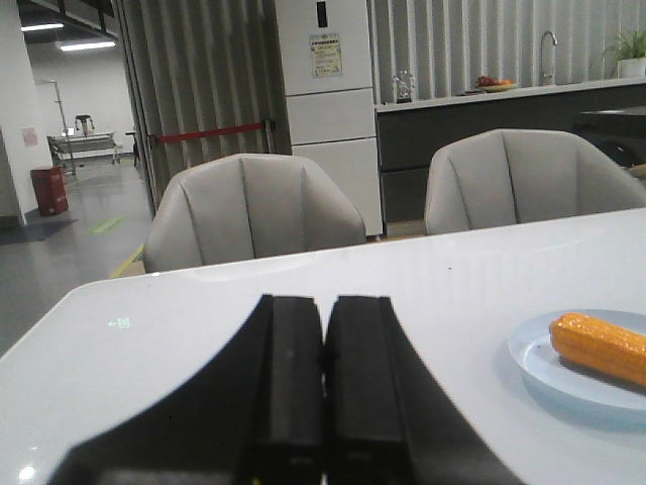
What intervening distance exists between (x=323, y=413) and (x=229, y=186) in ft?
3.664

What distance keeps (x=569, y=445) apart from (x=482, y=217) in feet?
2.538

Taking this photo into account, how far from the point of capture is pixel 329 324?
0.108 metres

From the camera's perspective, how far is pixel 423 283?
0.720 metres

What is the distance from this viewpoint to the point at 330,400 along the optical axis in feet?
0.271

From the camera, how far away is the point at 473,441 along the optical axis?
0.239ft

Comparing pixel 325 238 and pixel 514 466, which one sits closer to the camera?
pixel 514 466

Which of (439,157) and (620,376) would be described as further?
(439,157)

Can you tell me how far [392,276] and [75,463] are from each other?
2.335ft

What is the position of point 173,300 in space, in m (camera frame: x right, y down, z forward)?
(-0.229, 0.122, 0.754)

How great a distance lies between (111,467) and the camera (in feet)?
0.203

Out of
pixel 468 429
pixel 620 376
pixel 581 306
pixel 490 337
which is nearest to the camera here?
pixel 468 429

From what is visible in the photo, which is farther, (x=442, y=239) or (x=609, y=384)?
(x=442, y=239)

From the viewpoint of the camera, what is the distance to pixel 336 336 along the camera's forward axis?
0.100 metres

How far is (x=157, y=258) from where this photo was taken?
1005mm

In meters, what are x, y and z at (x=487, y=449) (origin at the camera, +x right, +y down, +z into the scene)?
(0.023, 0.033, 0.071)

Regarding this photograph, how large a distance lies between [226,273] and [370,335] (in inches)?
30.66

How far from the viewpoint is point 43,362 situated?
1.984 feet

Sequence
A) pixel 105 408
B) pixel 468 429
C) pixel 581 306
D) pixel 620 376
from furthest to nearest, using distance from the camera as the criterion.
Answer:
pixel 581 306 > pixel 105 408 > pixel 620 376 > pixel 468 429

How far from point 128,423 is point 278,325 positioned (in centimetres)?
3.8

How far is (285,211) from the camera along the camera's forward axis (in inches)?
46.01

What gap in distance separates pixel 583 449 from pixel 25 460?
457mm

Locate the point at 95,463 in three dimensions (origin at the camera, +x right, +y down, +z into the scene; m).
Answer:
(-0.029, 0.030, 0.062)
